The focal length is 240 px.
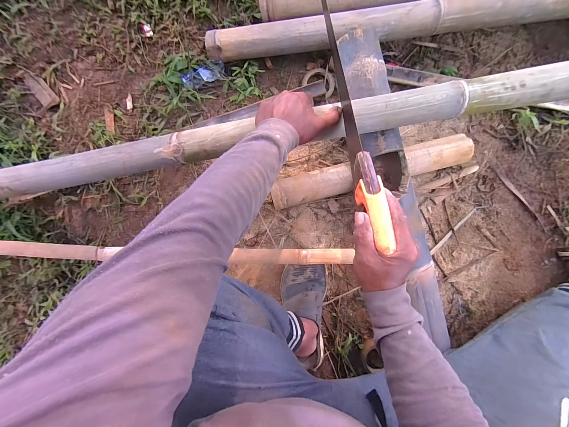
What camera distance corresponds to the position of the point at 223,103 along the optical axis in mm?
639

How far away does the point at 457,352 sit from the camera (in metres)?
0.473

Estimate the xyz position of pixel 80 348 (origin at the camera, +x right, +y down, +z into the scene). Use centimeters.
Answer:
(-11.4, 7.5, 13.4)

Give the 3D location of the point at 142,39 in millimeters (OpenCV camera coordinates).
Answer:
(-388, -473, 656)

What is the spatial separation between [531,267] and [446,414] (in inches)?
22.49

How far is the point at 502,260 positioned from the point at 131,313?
31.37 inches

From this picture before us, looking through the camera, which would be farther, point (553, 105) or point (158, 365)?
point (553, 105)

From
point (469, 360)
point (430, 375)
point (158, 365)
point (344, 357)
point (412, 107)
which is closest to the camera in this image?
point (158, 365)

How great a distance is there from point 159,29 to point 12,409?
837 millimetres

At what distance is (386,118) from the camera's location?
0.420 m

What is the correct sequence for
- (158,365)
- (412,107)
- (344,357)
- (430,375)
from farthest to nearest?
1. (344,357)
2. (412,107)
3. (430,375)
4. (158,365)

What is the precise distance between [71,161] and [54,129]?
12.00 inches

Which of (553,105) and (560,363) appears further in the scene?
(553,105)

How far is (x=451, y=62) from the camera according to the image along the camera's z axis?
2.120ft

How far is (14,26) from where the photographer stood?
664 millimetres

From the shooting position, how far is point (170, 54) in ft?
2.124

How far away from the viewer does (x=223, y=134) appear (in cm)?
43.4

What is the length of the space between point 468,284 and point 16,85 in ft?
4.269

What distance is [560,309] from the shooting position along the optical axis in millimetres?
518

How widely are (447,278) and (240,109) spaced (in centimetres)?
68.4

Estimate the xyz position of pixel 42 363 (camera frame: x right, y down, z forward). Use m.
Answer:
(-0.125, 0.077, 0.124)

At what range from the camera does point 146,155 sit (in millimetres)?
455

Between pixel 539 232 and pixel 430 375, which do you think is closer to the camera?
pixel 430 375
